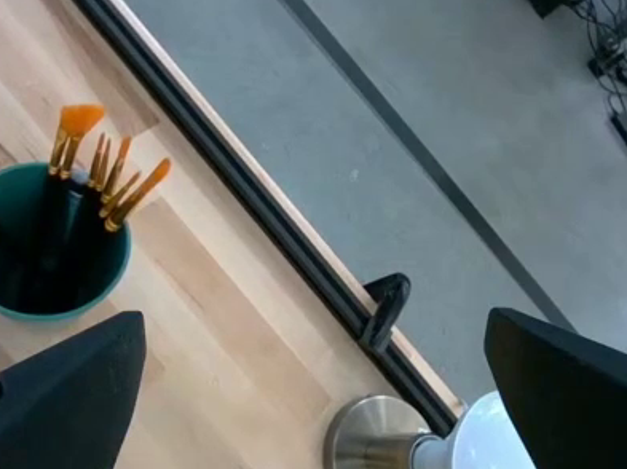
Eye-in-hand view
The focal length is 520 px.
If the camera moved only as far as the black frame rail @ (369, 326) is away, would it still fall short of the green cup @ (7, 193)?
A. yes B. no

B.

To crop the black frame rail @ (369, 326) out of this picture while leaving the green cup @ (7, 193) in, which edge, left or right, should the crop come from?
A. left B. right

B.

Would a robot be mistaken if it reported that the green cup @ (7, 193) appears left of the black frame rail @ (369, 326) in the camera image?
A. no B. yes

A.

